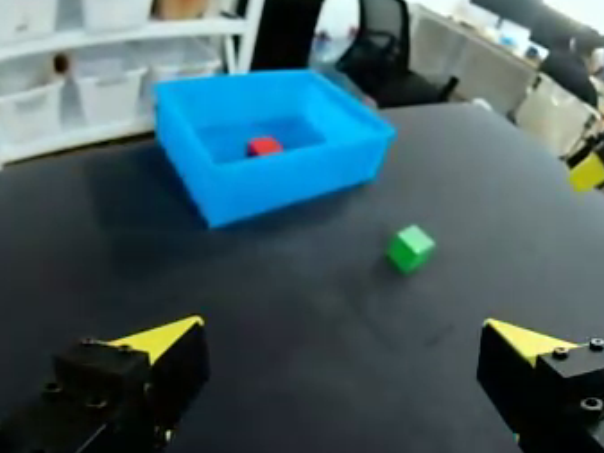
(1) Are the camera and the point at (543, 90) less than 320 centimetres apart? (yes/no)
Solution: yes
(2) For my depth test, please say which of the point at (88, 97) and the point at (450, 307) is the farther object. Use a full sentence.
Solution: In terms of distance to the camera, between the point at (88, 97) and the point at (450, 307) the larger belongs to the point at (88, 97).
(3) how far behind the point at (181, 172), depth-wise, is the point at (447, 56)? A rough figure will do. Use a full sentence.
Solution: Along the optical axis, the point at (447, 56) lies beyond the point at (181, 172) by 220 centimetres.
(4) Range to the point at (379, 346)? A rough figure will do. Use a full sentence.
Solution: The point at (379, 346) has a depth from the camera of 29 centimetres.
